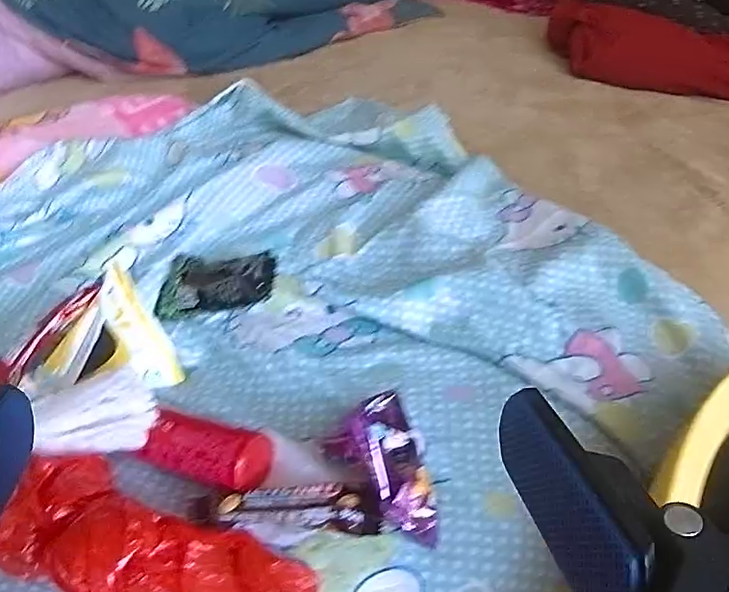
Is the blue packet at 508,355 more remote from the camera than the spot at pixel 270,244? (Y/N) I don't see a blue packet.
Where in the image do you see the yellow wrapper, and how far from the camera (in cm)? 128,322, 30.3 cm
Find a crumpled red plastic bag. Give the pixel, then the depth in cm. 166,562, 19.9 cm
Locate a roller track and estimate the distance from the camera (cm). I don't see any roller track in this image.
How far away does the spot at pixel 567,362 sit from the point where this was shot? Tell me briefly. 30.1 cm, roughly.
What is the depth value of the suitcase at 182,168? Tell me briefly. I don't see the suitcase anywhere in the frame.
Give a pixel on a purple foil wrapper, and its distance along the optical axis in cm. 390,455, 24.6 cm
